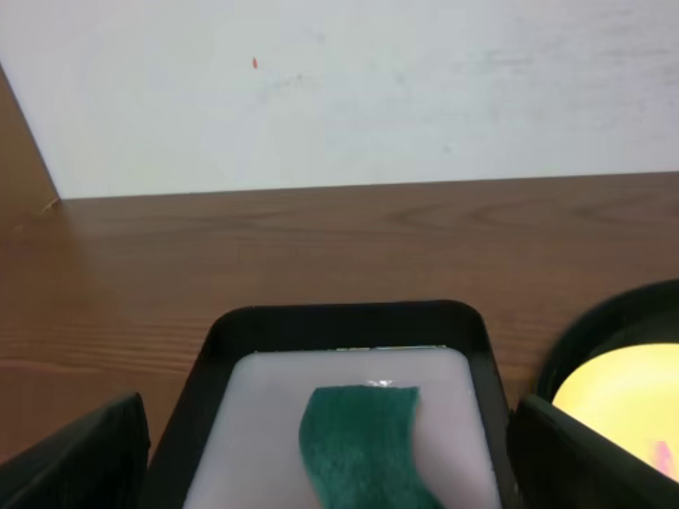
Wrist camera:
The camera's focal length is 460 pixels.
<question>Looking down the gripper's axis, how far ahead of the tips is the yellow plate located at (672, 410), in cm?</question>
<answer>13.0 centimetres</answer>
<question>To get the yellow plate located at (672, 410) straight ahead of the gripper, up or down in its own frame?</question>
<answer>down</answer>
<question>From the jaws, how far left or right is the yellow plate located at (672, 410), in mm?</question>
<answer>203 millimetres right</answer>
